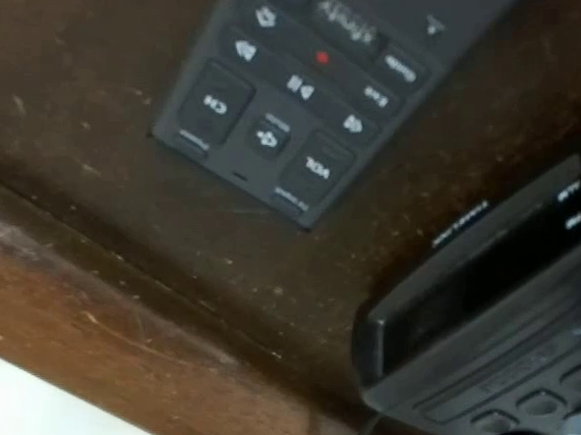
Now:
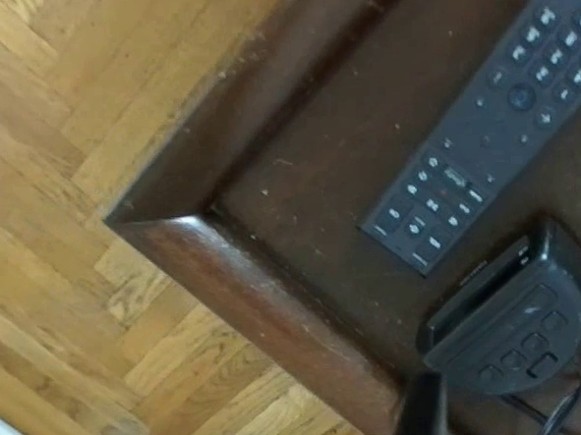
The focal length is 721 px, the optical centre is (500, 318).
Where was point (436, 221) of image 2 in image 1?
[316, 123]
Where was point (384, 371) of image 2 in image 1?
[263, 372]
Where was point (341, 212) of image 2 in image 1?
[115, 89]
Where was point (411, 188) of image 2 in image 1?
[243, 46]
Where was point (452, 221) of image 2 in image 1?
[351, 124]
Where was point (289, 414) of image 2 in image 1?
hidden
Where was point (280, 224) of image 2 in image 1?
out of view
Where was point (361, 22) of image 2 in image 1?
out of view
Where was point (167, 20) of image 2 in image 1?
out of view
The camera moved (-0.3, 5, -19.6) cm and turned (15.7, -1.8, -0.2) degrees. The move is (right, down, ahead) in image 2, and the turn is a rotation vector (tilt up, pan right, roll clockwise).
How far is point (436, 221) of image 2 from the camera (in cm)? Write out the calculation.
Same point in image 1: (316, 123)
Lens distortion: small
Corrected for the turn = (316, 123) rotated by (-15.7, 1.8, 0.2) degrees = (346, 325)
Parallax in y = 325 - 221 = 104 px
Pixels from centre = 325 - 318 = 7 px
Depth = (focal length * move down - pixels from centre * move ahead) / parallax = (721 * 5 - 7 * (-19.6)) / 104 = (3605 - (-137.2)) / 104 = 3742.2 / 104 = 36.0 cm
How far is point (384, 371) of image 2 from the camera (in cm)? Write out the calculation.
Same point in image 1: (263, 372)
Lens distortion: small
Corrected for the turn = (263, 372) rotated by (-15.7, 1.8, 0.2) degrees = (274, 578)
Parallax in y = 578 - 371 = 207 px
Pixels from centre = 578 - 318 = 260 px
Depth = (focal length * move down - pixels from centre * move ahead) / parallax = (721 * 5 - 260 * (-19.6)) / 207 = (3605 - (-5096)) / 207 = 8701 / 207 = 42.0 cm
